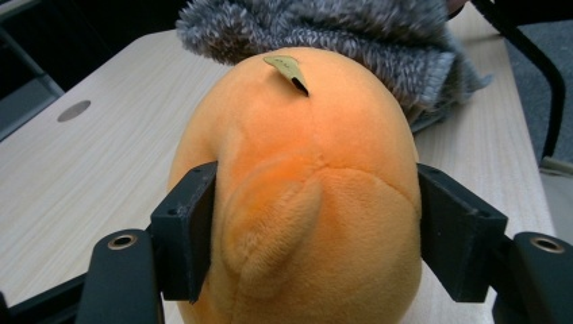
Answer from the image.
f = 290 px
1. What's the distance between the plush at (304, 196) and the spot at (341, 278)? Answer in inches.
0.8 in.
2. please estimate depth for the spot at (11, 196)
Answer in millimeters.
303 mm.
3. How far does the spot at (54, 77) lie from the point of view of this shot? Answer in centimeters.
170.5 cm.
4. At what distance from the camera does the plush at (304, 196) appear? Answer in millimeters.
68 mm.
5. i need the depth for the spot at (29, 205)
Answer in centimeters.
28.2 cm.
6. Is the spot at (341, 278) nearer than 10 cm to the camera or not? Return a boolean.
True
